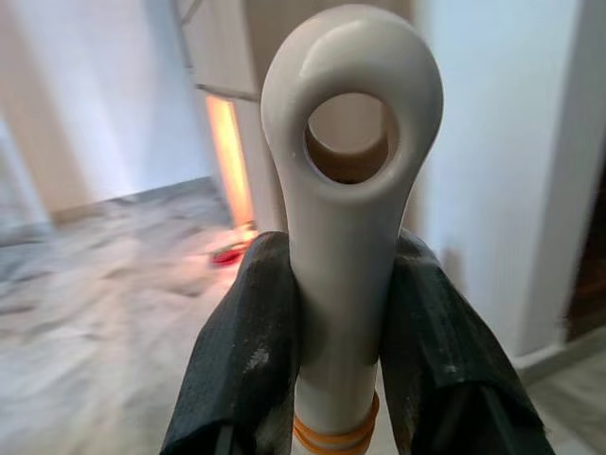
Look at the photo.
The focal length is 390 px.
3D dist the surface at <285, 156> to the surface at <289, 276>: 2.3cm
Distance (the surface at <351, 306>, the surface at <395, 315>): 0.9cm
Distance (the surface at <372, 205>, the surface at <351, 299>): 2.0cm
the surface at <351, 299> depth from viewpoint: 7.2cm
